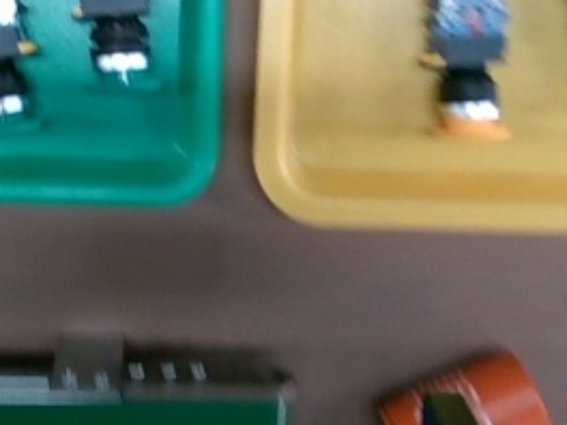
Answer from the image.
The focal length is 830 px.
Input: depth from camera for pixel [540, 198]
Output: 45 cm
Input: depth from camera for pixel [99, 170]
Output: 42 cm
Input: depth from camera for pixel [286, 299]
Output: 47 cm
Input: depth from camera for pixel [445, 318]
Output: 48 cm
Input: depth from camera for pixel [108, 282]
Output: 45 cm
Input: depth from camera for pixel [76, 305]
Output: 45 cm
Input: Estimate how far from the lens pixel [254, 213] is.
Output: 45 cm
Input: Based on this photo, what's the distance between pixel [108, 282] and pixel [445, 318]?
Output: 19 cm
